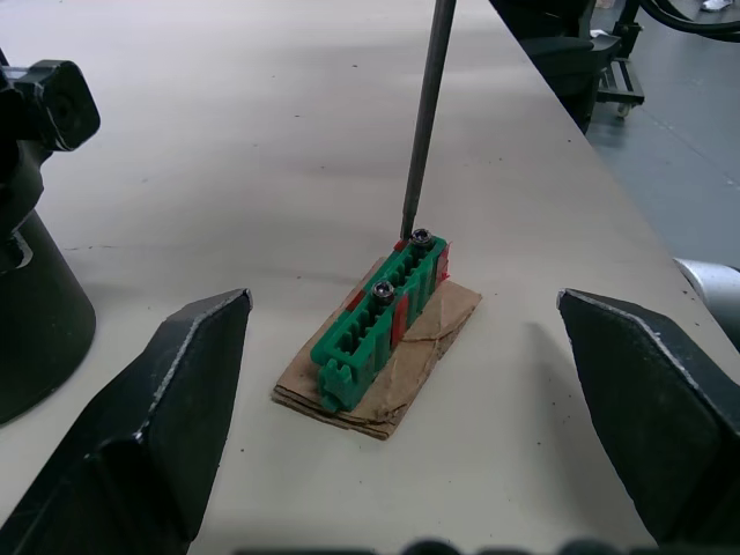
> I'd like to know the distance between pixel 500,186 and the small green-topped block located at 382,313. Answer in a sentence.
The vector from pixel 500,186 to the small green-topped block located at 382,313 has a length of 8.4 cm.
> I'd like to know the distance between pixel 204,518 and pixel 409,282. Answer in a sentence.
The vector from pixel 204,518 to pixel 409,282 has a length of 6.2 cm.
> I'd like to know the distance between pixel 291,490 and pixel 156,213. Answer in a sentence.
The vector from pixel 291,490 to pixel 156,213 has a length of 10.2 cm.
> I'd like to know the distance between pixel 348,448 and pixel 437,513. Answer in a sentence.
The vector from pixel 348,448 to pixel 437,513 has a length of 2.0 cm.
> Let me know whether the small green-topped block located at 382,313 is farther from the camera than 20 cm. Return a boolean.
false
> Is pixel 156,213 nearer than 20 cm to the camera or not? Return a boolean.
true
